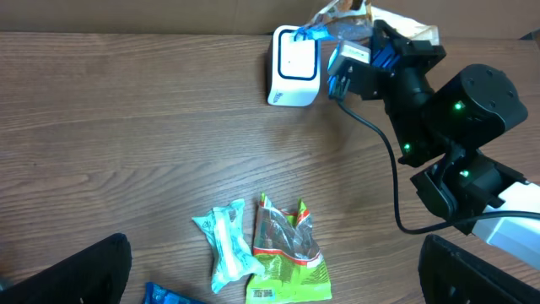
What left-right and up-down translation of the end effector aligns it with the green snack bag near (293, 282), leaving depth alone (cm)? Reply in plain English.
Centering the claw on the green snack bag means moving it 3.4 cm right and 29.8 cm down.
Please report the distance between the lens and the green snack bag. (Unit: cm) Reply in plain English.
The green snack bag sits 42.7 cm from the camera.
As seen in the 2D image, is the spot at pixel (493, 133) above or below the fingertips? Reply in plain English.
The spot at pixel (493, 133) appears above the fingertips in the 2D image.
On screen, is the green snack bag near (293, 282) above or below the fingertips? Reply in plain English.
The green snack bag near (293, 282) appears below the fingertips in the photo.
